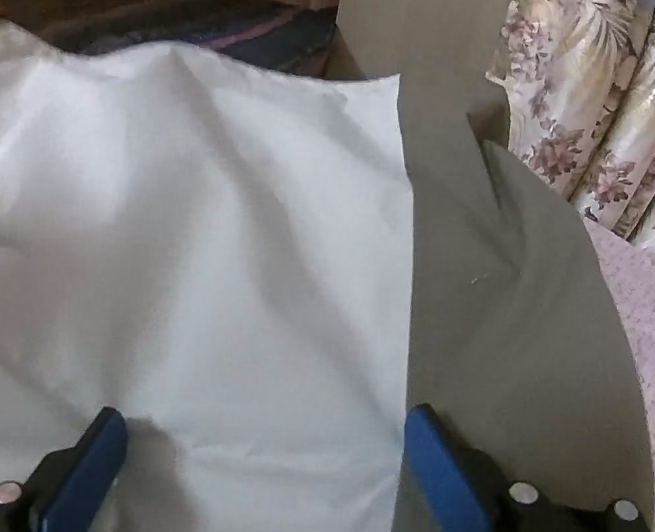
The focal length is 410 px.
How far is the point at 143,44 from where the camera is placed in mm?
1127

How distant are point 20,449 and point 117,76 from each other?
0.208 meters

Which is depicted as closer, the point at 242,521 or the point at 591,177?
the point at 242,521

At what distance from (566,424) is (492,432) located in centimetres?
2.8

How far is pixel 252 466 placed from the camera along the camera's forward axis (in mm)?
107

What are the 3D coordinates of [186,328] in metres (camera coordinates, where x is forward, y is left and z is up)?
(0.120, 0.044, -0.019)

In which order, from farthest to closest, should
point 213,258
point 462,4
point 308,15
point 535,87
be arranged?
point 308,15 > point 462,4 > point 535,87 > point 213,258

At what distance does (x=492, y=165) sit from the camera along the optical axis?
19.2 centimetres

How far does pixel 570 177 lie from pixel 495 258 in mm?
277

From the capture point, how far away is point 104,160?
0.483 ft

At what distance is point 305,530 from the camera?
99mm

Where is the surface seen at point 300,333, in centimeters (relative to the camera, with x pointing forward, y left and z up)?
(12.7, 0.8, -2.1)

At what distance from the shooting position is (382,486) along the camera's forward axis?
11.0cm

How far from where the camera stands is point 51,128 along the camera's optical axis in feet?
0.515

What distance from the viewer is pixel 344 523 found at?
0.102 meters

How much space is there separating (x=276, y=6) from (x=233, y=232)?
2.680 metres

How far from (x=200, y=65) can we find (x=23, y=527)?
0.277m

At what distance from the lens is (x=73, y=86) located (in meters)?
0.187

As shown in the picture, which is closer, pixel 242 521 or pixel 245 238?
pixel 242 521

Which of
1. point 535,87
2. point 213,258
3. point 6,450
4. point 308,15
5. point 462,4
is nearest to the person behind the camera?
point 6,450

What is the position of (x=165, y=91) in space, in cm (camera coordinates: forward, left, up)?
(19.1, 8.3, 9.6)

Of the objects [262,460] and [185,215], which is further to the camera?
[185,215]

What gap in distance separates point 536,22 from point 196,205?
0.390 metres
